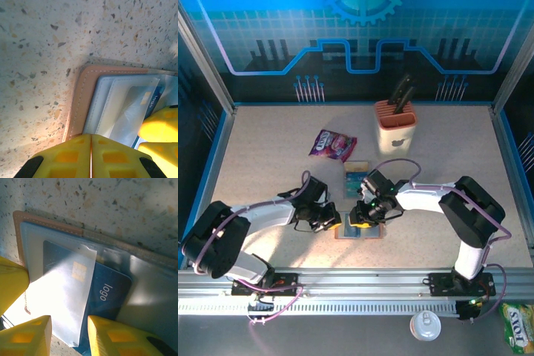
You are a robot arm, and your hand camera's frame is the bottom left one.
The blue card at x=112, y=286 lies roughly 0.039 metres from the fingertips.
